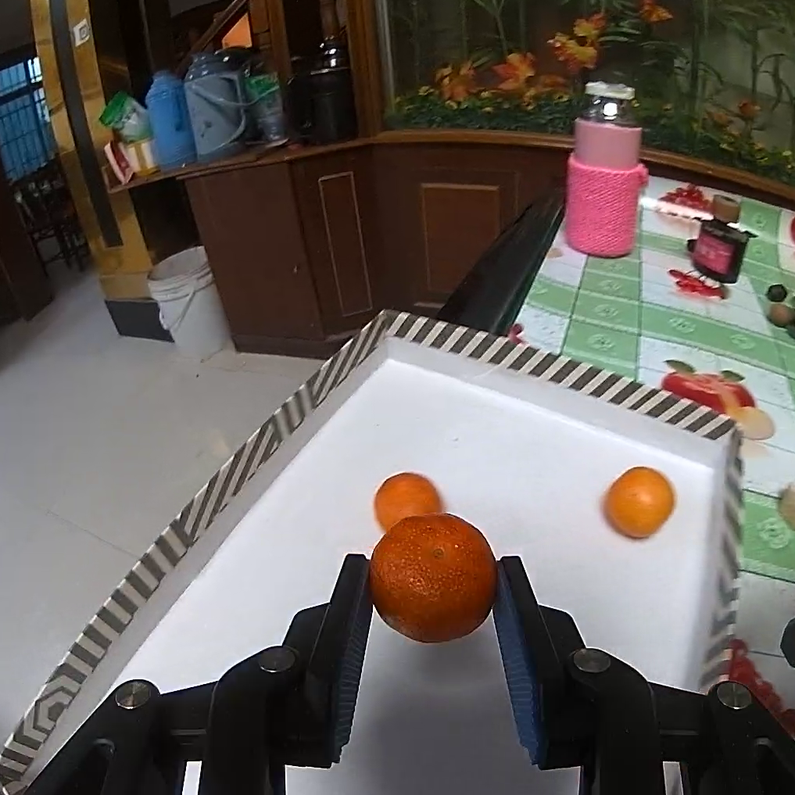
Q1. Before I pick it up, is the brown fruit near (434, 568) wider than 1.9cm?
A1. Yes.

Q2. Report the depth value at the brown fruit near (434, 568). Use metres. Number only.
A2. 0.106

